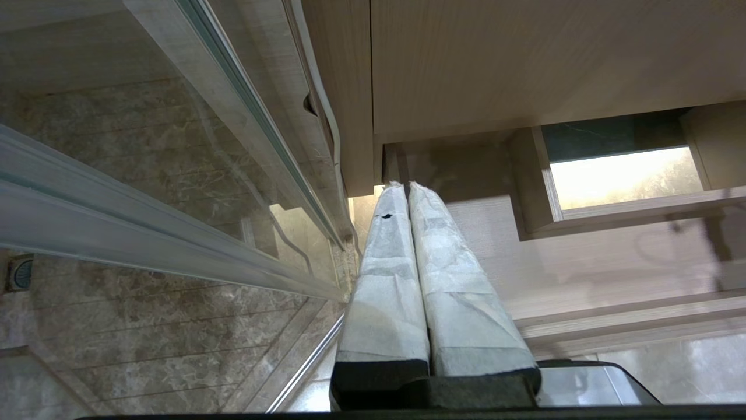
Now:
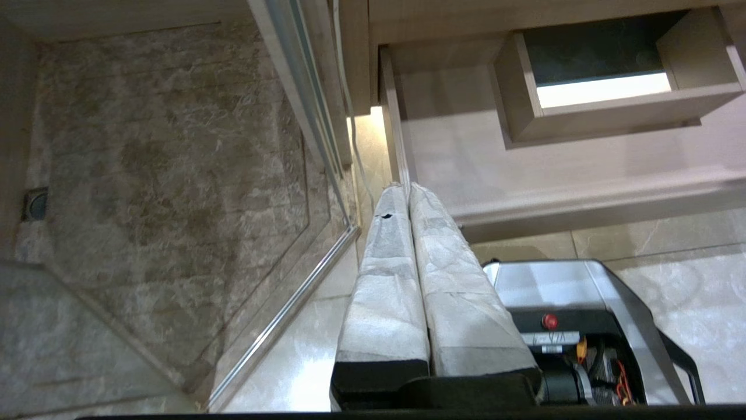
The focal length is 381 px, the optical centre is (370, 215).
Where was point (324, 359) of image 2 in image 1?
out of view
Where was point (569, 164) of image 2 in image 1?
[587, 257]
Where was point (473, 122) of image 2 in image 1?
[485, 210]
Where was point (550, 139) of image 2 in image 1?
[568, 229]
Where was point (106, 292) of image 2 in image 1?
[94, 372]
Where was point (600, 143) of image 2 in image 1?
[620, 232]
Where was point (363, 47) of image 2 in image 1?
[368, 150]
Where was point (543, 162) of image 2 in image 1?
[560, 255]
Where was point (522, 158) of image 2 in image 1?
[537, 251]
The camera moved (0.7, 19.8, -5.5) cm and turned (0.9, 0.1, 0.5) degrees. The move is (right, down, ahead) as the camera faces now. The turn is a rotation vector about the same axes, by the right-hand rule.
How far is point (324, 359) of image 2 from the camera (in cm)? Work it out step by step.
Same point in image 1: out of view, so can't triangulate
Estimated depth ~ 92.6 cm
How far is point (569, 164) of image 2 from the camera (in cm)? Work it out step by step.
Same point in image 1: (587, 257)
Lens distortion: small
Corrected for the turn = (587, 257) rotated by (-0.9, -0.1, -0.5) degrees = (587, 261)
Parallax in y = 261 - 164 = 97 px
Pixels from centre = 261 - 215 = 46 px
Depth = (focal length * move down - pixels from centre * move ahead) / parallax = (381 * 19.8 - 46 * (-5.5)) / 97 = (7543.8 - (-253)) / 97 = 7796.8 / 97 = 80.4 cm
